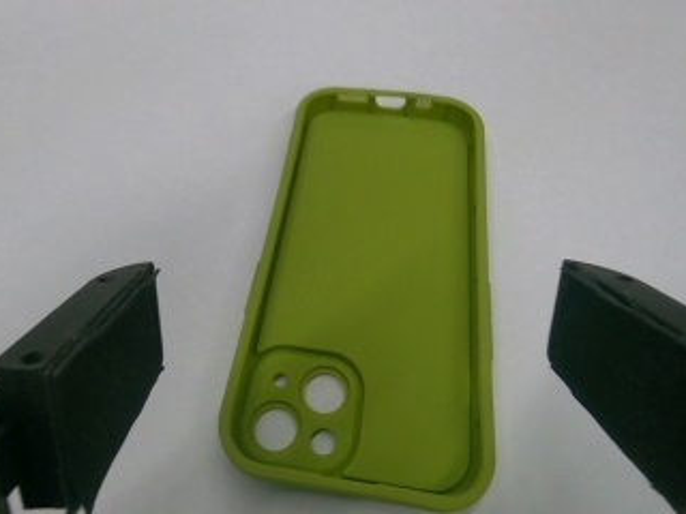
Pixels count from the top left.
For this image, determine the depth of the point at (410,251). Roughly is fine. Use a full sentence. The distance between the lens and the point at (410,251) is 17 centimeters.
Estimate the real-world distance between the point at (187,48) and the point at (123,345). Roughly is fine. Use a full sentence. The actual distance between the point at (187,48) and the point at (123,345) is close to 20 centimeters.
Now find how far the point at (56,457) is from the point at (629,405). Roughly is fine. Use a full sentence. Measured in 3D, the distance from the point at (629,405) to the point at (56,457) is 9 centimeters.
Say the depth of the point at (123,345). Roughly is fine. Use a full sentence. The distance from the camera to the point at (123,345) is 8 centimeters.
Compare the depth of the point at (592,478) and the point at (629,405). Which is farther? Use a full sentence. Of the point at (592,478) and the point at (629,405), the camera is farther from the point at (592,478).
